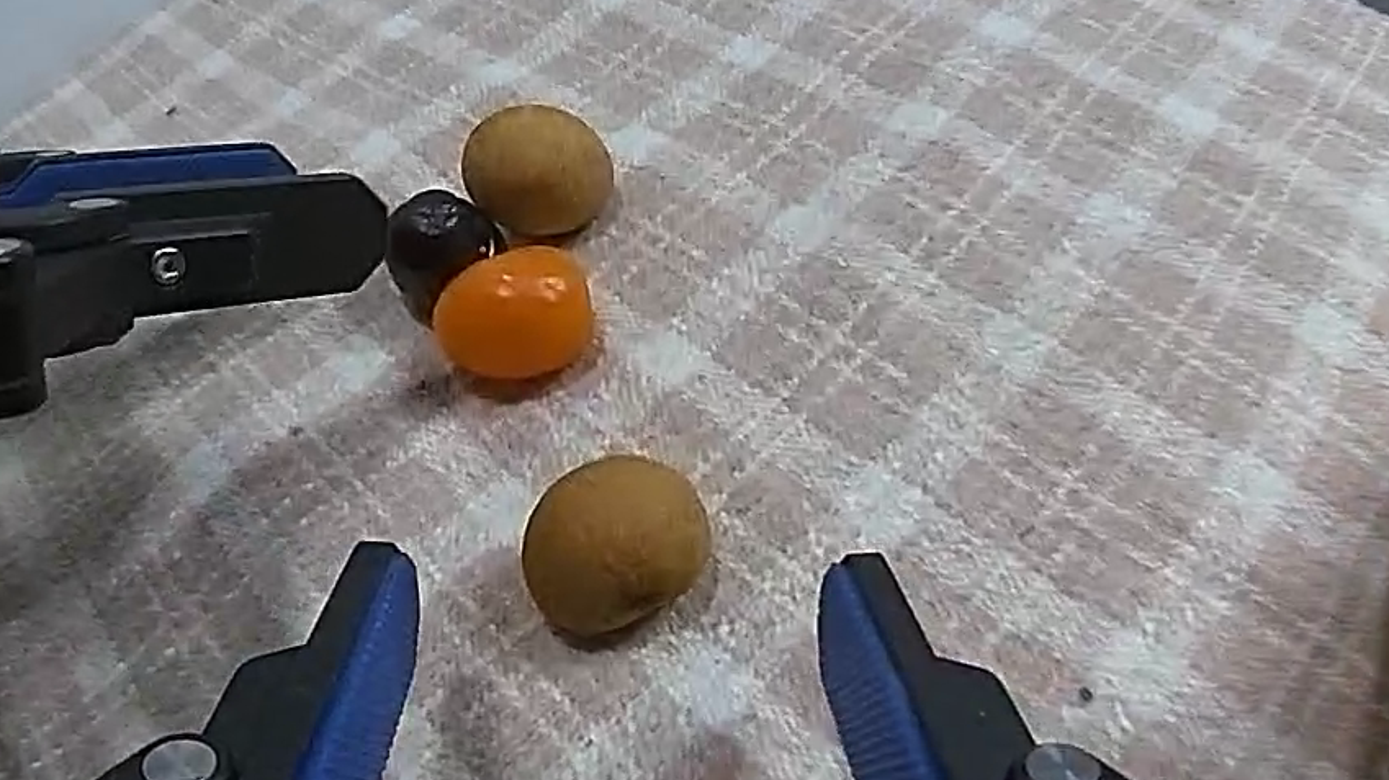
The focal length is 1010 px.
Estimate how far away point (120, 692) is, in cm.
15.5
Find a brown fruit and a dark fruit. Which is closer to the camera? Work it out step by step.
Brown fruit: pixel (614, 543), depth: about 13.9 cm
Dark fruit: pixel (432, 234), depth: about 18.9 cm
Comparison: 13.9 < 18.9
Closer to the camera: brown fruit
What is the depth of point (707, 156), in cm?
21.3
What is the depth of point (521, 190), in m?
0.196
